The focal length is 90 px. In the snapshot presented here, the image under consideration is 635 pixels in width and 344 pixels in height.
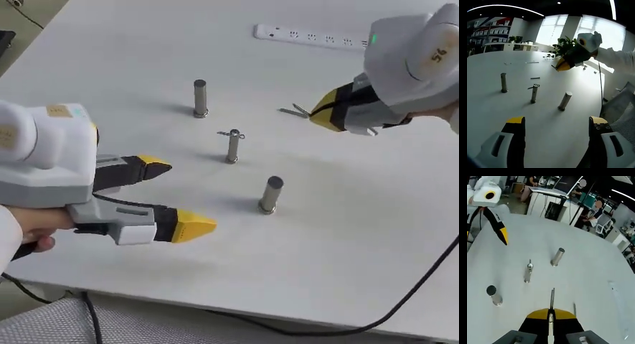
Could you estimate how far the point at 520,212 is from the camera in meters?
2.203

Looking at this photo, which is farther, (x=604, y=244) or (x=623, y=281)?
(x=604, y=244)

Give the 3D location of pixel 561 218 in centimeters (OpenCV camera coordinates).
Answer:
(23.8, -98.2, 198.7)

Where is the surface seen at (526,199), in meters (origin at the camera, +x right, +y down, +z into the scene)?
(-0.915, -2.350, 2.912)

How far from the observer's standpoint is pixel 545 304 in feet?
0.677

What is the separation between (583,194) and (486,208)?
1864 millimetres

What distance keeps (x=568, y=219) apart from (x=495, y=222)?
2.015m

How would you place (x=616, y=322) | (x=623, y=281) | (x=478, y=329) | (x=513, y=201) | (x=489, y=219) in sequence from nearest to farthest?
(x=478, y=329) < (x=489, y=219) < (x=616, y=322) < (x=623, y=281) < (x=513, y=201)

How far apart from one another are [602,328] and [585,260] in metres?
0.292

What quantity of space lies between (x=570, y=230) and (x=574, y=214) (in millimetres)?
1577

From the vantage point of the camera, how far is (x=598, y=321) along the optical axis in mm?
214

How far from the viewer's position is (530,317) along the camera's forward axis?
0.262 ft

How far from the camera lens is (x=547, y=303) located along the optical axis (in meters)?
0.210

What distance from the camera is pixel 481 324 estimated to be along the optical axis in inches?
4.60

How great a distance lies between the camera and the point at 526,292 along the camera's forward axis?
211mm

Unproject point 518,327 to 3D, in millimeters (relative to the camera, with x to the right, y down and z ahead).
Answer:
(-68, 141, 149)

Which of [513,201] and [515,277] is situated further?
[513,201]

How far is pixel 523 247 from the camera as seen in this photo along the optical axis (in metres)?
0.311

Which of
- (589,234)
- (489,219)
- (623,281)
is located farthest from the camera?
(589,234)

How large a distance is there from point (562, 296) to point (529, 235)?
27.6 cm

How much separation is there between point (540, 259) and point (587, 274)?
18.9cm

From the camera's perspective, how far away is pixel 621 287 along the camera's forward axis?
1.248 ft
